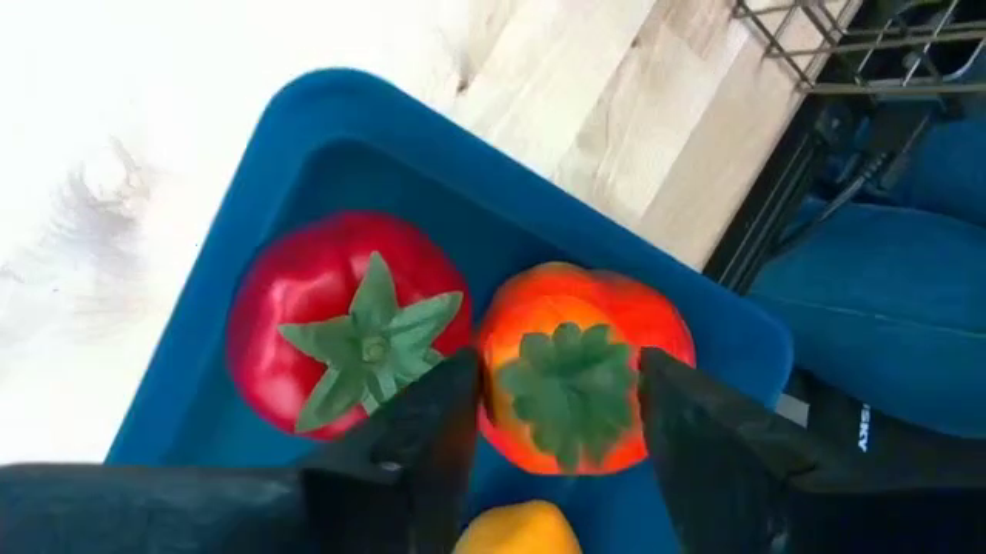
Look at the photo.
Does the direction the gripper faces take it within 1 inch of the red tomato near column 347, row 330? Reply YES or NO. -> NO
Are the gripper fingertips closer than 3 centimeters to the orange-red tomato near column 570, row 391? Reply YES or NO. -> YES
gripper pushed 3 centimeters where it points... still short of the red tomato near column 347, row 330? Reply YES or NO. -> NO
